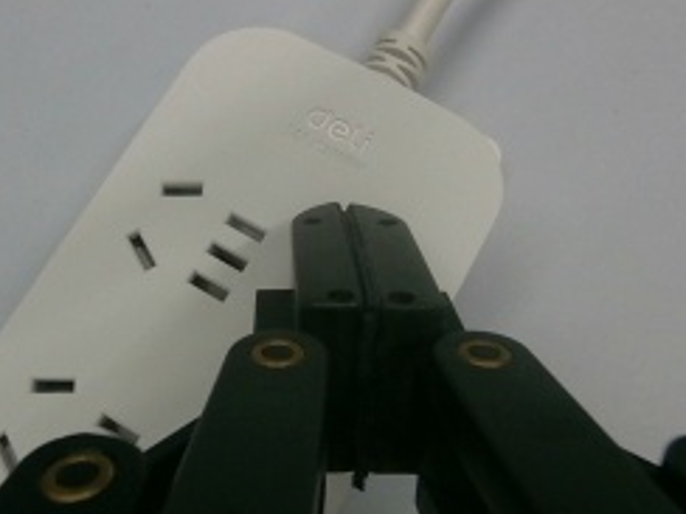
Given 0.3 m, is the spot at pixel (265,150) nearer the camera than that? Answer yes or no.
yes
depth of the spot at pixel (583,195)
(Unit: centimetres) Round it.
around 15 cm
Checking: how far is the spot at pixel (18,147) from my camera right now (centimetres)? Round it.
around 15 cm
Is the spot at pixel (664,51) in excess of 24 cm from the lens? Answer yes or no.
no
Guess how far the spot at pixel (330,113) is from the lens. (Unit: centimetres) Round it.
around 12 cm
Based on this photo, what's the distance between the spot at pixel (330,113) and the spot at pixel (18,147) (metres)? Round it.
around 0.08 m
